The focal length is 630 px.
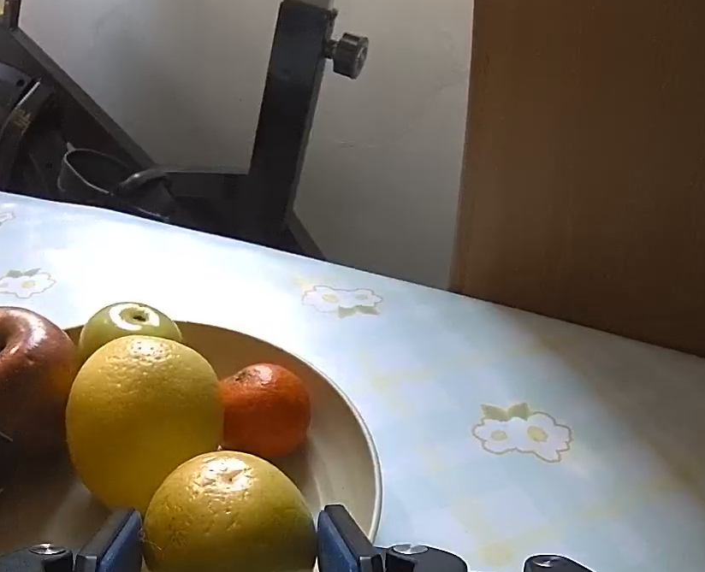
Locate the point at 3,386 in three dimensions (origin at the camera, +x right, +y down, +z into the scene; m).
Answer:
(-0.122, 0.034, 0.199)

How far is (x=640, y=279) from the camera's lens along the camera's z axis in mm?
368

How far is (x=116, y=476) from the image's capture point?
19.1 centimetres

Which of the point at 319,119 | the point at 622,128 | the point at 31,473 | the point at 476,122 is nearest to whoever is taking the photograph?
the point at 31,473

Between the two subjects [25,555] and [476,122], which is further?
[476,122]

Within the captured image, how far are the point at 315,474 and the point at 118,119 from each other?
43.56 inches

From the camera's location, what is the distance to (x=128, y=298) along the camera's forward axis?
1.167 feet

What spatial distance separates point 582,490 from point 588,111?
0.685 feet

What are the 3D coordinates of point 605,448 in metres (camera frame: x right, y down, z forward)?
(0.117, 0.069, 0.268)

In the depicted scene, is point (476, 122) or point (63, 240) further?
point (63, 240)

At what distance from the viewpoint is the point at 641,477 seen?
0.826 ft

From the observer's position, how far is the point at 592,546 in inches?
8.56

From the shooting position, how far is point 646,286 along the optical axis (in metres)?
0.369

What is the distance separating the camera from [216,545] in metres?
0.121

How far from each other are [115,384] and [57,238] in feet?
0.917

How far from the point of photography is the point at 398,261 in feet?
3.630

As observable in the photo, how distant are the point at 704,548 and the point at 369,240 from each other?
917 millimetres

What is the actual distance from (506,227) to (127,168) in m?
0.515

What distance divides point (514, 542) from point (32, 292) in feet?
1.006

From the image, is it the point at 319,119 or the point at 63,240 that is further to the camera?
the point at 319,119

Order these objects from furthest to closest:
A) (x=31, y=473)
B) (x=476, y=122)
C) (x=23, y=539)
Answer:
1. (x=476, y=122)
2. (x=31, y=473)
3. (x=23, y=539)

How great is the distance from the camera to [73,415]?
199mm

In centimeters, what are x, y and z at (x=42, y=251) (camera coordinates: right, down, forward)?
(-21.4, -2.8, 40.9)
